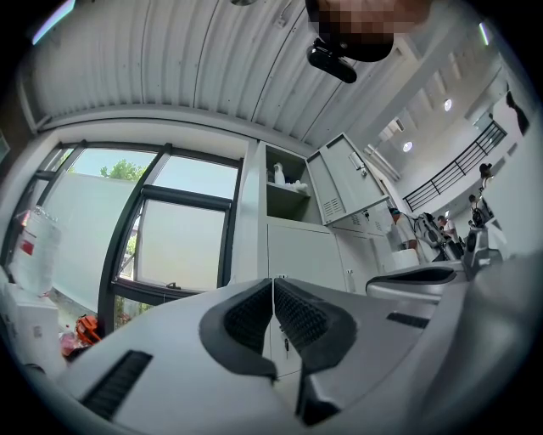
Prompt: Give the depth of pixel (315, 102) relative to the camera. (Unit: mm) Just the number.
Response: 1161

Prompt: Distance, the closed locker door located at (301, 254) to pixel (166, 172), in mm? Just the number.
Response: 1576

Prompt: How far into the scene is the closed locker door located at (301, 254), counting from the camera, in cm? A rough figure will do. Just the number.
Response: 38

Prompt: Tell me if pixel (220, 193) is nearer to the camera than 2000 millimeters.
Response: yep

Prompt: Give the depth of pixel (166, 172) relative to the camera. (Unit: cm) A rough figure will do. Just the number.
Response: 114

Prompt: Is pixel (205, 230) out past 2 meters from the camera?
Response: nope

